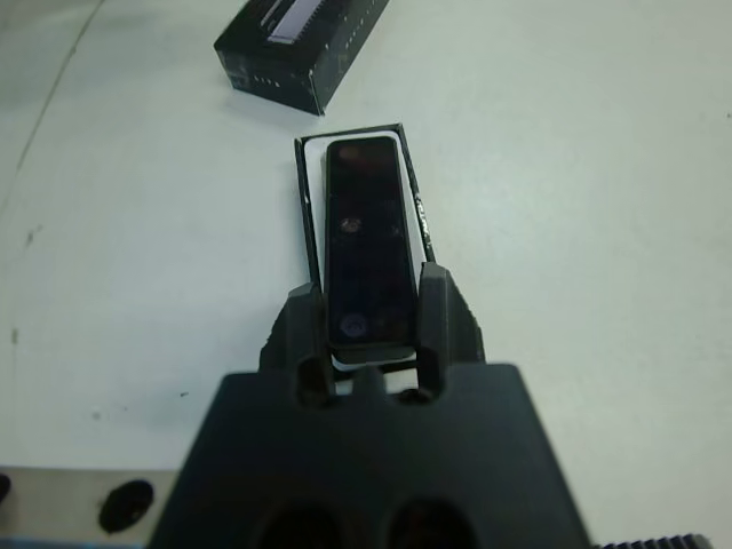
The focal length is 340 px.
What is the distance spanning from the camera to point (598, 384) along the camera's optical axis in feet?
0.46

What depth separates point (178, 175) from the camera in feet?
0.56

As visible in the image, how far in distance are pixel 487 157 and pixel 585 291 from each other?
0.08 meters

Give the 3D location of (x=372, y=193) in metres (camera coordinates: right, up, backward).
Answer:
(-0.002, 0.039, -0.131)

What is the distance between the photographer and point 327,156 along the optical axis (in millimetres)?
142

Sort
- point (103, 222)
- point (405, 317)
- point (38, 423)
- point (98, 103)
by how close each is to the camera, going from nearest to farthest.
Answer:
point (405, 317) → point (38, 423) → point (103, 222) → point (98, 103)

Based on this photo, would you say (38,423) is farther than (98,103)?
No

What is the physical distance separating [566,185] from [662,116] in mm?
75

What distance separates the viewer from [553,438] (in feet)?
0.44

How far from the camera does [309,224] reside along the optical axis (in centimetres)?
13.7

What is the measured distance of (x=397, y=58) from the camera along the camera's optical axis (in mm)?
191

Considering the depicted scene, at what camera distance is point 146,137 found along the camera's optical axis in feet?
0.58

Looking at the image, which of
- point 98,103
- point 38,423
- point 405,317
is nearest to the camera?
point 405,317

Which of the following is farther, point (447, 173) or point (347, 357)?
point (447, 173)

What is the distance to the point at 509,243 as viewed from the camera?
6.21 inches

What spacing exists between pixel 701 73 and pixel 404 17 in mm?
176

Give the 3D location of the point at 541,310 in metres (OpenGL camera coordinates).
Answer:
(0.071, -0.007, -0.148)

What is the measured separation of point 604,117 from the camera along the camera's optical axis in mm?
178

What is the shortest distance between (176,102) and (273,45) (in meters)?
0.07

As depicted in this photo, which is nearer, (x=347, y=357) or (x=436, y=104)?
(x=347, y=357)

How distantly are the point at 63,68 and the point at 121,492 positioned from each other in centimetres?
23.8

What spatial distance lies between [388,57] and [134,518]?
246 mm

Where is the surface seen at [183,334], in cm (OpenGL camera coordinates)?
(-8.4, -1.8, -14.7)
